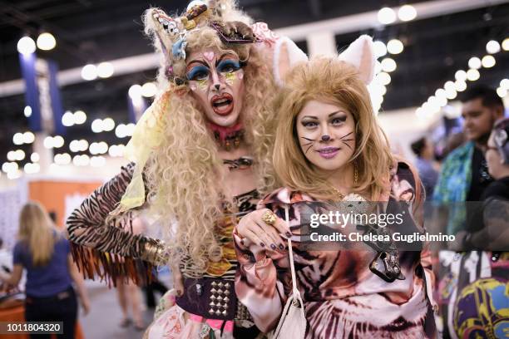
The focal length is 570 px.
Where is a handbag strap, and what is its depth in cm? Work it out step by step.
Location: (291, 256)
Endpoints: (285, 206), (298, 297)
Size in pixels = sqrt((298 - 285)^2 + (297 - 206)^2) = 92 px
Real size ≈ 23.4 cm
Depth = focal length * real size / size in pixels = 570 * 23.4 / 92 = 145.0 cm
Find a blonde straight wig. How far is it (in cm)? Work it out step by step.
Location: (340, 94)
Endpoints: (307, 62), (370, 198)
Size in pixels = sqrt((370 - 307)^2 + (198 - 62)^2) = 150 px
Real size ≈ 41.0 cm
Depth = focal length * real size / size in pixels = 570 * 41.0 / 150 = 155.8 cm
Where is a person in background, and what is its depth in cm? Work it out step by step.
Location: (470, 154)
Endpoints: (448, 233), (488, 88)
Size in pixels = sqrt((488 - 448)^2 + (233 - 88)^2) = 150 px
Real size ≈ 72.4 cm
Depth = focal length * real size / size in pixels = 570 * 72.4 / 150 = 275.1 cm
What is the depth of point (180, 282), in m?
1.77
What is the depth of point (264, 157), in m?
1.80
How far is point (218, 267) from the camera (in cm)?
173.4
